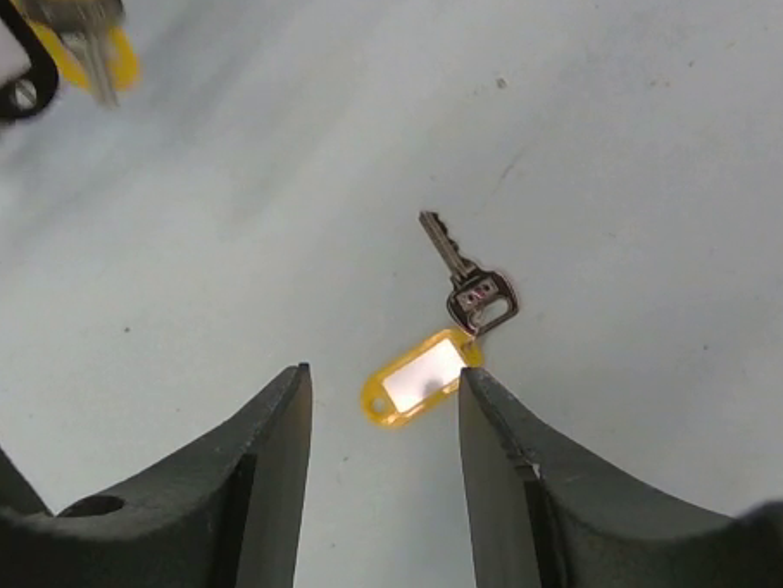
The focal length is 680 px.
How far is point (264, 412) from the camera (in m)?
0.11
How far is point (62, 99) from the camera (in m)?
0.30
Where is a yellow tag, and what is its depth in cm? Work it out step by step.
Pixel: (413, 383)
Edge pixels: (367, 413), (476, 344)
Span in pixels = √((476 − 367)² + (413 − 344)²) = 129 px
Physical span ≈ 4.8 cm
Depth = focal length × physical span ÷ span in pixels = 680 × 4.8 ÷ 129 = 25.3 cm
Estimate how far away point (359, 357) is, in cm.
25.7
